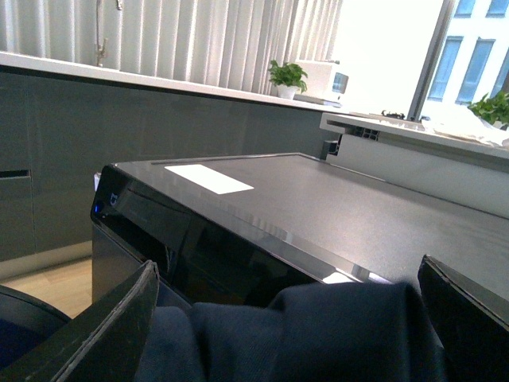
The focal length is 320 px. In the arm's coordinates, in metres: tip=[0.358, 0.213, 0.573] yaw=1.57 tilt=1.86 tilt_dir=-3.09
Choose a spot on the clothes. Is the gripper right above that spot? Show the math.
Clothes: at (318, 333)
Spot straight below the gripper: (257, 364)
Error right in the picture: about 0.018 m
Error up in the picture: about 0.000 m
Picture right, in the arm's axes = (cos(yaw), sin(yaw)) = (cos(1.57), sin(1.57)) = (0.001, 1.000)
Picture up, in the arm's axes = (-sin(yaw), cos(yaw)) = (-1.000, 0.001)
Move = error right * picture right + error up * picture up = 0.018 * (0.001, 1.000) + 0.000 * (-1.000, 0.001) = (0.000, 0.018) m
Target = tip + move = (0.358, 0.213) + (0.000, 0.018) = (0.358, 0.231) m
Distance to move = sqrt(0.000^2 + 0.018^2) = 0.018 m
Lined up (within 0.02 m)? 0.018 < 0.02, so yes
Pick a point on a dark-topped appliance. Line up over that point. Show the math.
Dark-topped appliance: at (334, 199)
Spot straight below the gripper: (257, 364)
Error right in the picture: about 0.136 m
Error up in the picture: about 0.409 m
Picture right, in the arm's axes = (cos(yaw), sin(yaw)) = (cos(1.57), sin(1.57)) = (0.001, 1.000)
Picture up, in the arm's axes = (-sin(yaw), cos(yaw)) = (-1.000, 0.001)
Move = error right * picture right + error up * picture up = 0.136 * (0.001, 1.000) + 0.409 * (-1.000, 0.001) = (-0.409, 0.136) m
Target = tip + move = (0.358, 0.213) + (-0.409, 0.136) = (-0.051, 0.349) m
Distance to move = sqrt((-0.409)^2 + 0.136^2) = 0.431 m
Lined up to begin with (within 0.02 m)? 0.431 >= 0.02, so no
